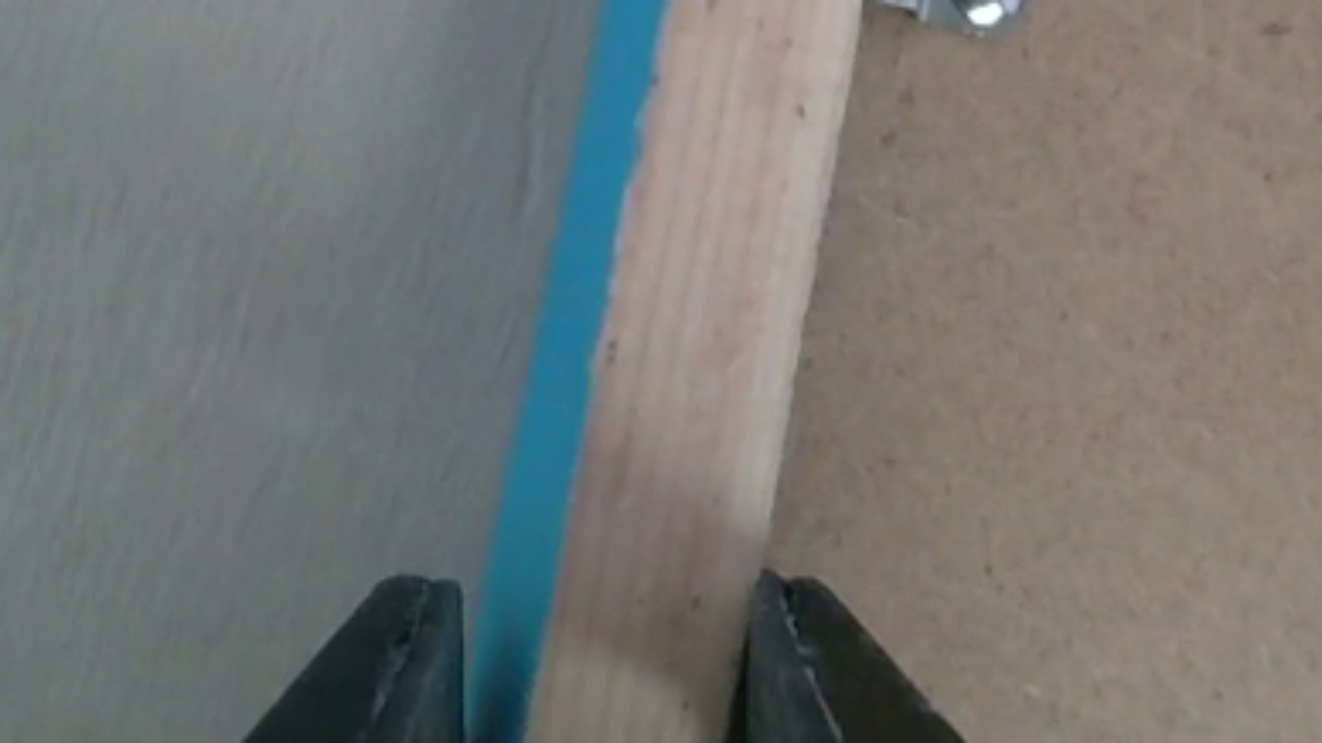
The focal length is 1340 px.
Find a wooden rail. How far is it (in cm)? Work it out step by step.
Location: (805, 46)
Opposite edges: (574, 151), (825, 200)
Size in pixels = √((825 - 574)² + (200 - 151)²) = 256 px
Physical size ≈ 1.9 cm
Depth = focal length · physical size / size in pixels = 1340 · 1.9 / 256 = 9.9 cm
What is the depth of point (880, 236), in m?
0.109
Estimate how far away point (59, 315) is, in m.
0.098
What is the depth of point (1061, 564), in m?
0.108
